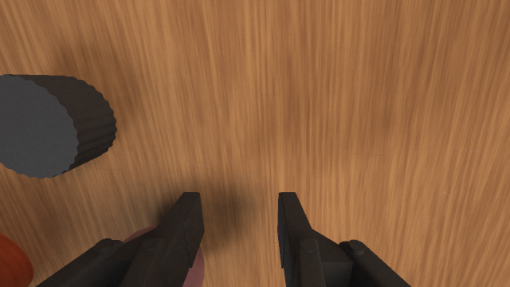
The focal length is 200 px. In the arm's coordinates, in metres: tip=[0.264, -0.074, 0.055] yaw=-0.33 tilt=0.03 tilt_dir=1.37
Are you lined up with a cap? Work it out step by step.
Cap: pixel (52, 123)
Going straight down, the gripper lands at: (244, 181)
Error right in the image: about -0.087 m
Error up in the image: about 0.044 m
Image right, in the arm's axes = (cos(yaw), sin(yaw)) = (cos(-0.33), sin(-0.33)) = (0.946, -0.324)
Image up, in the arm's axes = (-sin(yaw), cos(yaw)) = (0.324, 0.946)
Move = error right * image right + error up * image up = -0.087 * (0.946, -0.324) + 0.044 * (0.324, 0.946) = (-0.068, 0.070) m
Goal = tip + move = (0.264, -0.074) + (-0.068, 0.070) = (0.196, -0.004) m
Length of the move = sqrt((-0.068)^2 + 0.070^2) = 0.098 m
Lined up (within 0.02 m)? 0.098 >= 0.02, so no
